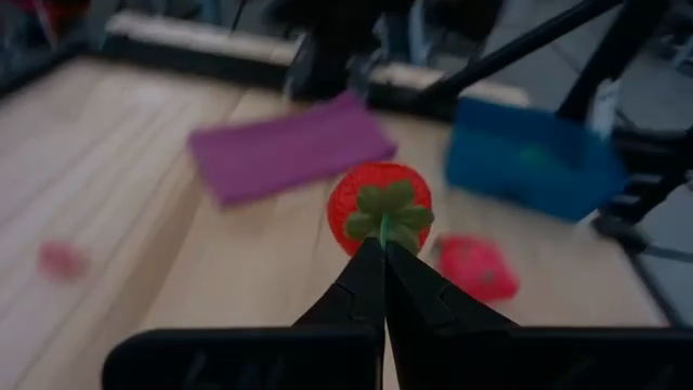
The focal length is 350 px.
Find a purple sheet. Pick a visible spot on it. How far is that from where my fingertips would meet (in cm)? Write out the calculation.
Where the fingertips would meet: pixel (381, 259), depth: about 11.0 cm
Purple sheet: pixel (289, 154), depth: about 40.6 cm
Ahead = object depth - fingertip depth = 40.6 - 11.0 = 29.6 cm
Right of the fingertips: about -7.9 cm
Down from the fingertips: about -7.0 cm
Distance = sqrt(ahead^2 + right^2 + down^2) = sqrt(29.6^2 + (-7.9)^2 + (-7.0)^2) = 31.4 cm
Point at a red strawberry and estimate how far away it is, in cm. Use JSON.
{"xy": [378, 208], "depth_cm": 12.7}
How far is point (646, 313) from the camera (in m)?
0.33
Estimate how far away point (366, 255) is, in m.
0.09
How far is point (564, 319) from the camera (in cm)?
31.0
